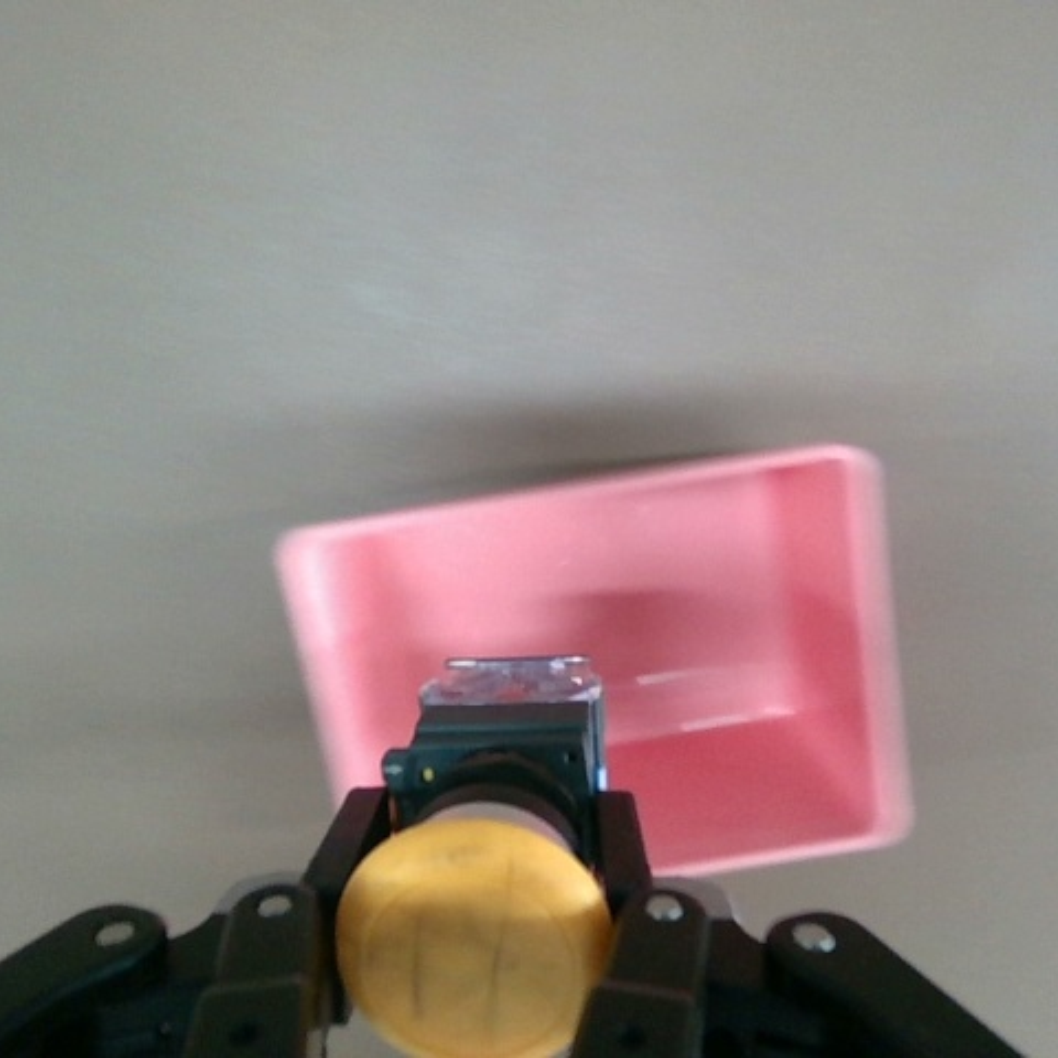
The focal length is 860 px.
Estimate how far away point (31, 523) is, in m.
0.28
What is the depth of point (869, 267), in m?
0.27
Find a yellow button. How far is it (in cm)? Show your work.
Location: (470, 920)
Edges: (338, 937), (609, 937)
Apparent size = 609 − 338 = 271 px
True size ≈ 3.8 cm
Depth = focal length × true size ÷ apparent size = 860 × 3.8 ÷ 271 = 12.1 cm
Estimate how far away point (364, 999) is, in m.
0.12
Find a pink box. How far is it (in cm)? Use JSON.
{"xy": [719, 585], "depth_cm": 28.7}
